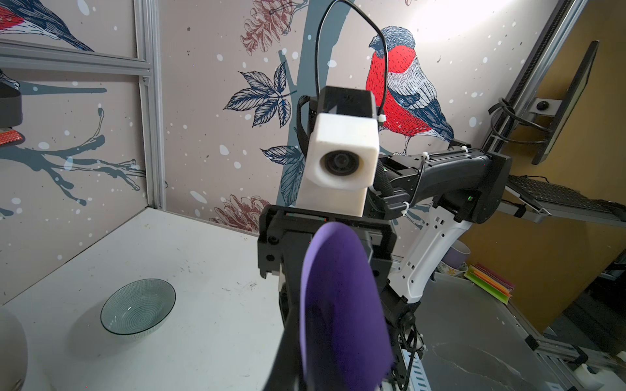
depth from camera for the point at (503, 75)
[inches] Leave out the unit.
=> 24
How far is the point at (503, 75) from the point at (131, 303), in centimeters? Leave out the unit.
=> 103
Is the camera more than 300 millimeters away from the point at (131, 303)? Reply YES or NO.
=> YES.
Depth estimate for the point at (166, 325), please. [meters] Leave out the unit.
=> 0.45
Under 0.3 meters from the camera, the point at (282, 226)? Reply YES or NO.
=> YES.
